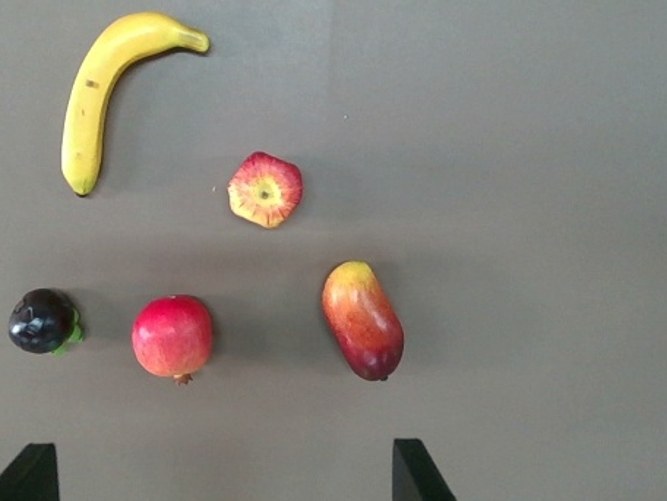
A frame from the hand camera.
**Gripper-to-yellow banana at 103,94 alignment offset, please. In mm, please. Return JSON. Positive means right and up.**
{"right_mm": -136, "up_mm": 161}

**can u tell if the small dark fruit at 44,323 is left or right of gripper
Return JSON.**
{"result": "left"}

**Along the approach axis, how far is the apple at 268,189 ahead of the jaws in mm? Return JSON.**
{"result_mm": 341}

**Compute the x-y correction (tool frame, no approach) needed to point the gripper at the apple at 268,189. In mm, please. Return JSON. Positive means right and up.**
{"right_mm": 13, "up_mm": 76}

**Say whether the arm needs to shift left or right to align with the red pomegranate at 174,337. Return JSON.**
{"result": "left"}

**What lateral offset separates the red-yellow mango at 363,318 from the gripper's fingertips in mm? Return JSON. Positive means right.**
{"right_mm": 100}

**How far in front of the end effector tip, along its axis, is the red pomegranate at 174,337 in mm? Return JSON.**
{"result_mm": 356}

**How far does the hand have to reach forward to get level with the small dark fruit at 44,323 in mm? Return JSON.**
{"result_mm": 374}

